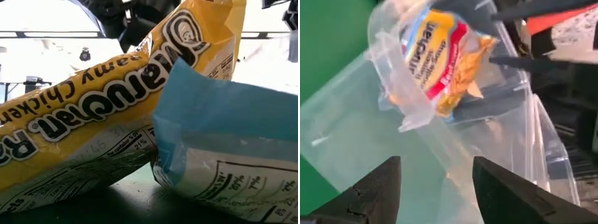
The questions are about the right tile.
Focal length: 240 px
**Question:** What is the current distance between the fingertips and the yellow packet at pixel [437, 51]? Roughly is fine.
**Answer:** 0.20 metres

